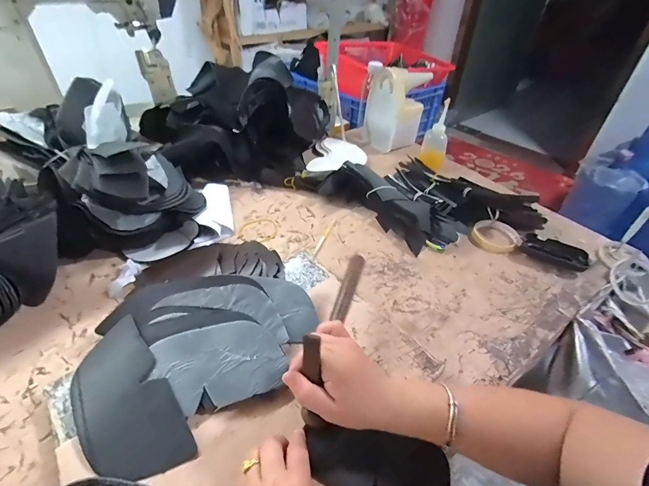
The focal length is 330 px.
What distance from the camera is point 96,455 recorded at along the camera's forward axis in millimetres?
337

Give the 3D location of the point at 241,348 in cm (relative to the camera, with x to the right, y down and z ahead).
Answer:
(-10.3, 13.0, 40.5)

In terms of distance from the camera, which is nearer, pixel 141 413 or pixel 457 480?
pixel 141 413

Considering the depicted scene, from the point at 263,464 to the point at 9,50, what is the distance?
0.957 metres

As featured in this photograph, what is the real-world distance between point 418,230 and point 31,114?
2.388 ft

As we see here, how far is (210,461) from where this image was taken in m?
0.343

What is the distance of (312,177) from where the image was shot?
0.754 metres

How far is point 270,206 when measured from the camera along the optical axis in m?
0.722

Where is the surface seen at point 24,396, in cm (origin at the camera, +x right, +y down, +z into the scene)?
(-36.9, 19.0, 40.5)

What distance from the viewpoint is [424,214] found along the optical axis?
2.110ft

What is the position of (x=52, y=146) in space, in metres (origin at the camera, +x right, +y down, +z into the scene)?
(-0.452, -0.161, 0.547)

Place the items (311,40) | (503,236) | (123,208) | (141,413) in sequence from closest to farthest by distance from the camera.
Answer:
(141,413) → (123,208) → (503,236) → (311,40)

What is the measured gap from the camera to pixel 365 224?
2.231 feet

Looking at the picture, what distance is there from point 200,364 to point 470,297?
0.421 m

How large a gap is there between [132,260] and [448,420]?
1.773 ft

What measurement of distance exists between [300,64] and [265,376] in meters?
1.186

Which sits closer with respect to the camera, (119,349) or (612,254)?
(119,349)

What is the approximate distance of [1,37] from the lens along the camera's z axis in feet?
2.252

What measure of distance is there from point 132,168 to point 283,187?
31.0cm

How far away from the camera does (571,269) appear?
0.582 meters

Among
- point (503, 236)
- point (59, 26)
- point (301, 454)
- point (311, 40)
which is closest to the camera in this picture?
point (301, 454)

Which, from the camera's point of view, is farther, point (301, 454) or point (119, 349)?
point (119, 349)

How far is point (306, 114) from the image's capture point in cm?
89.4
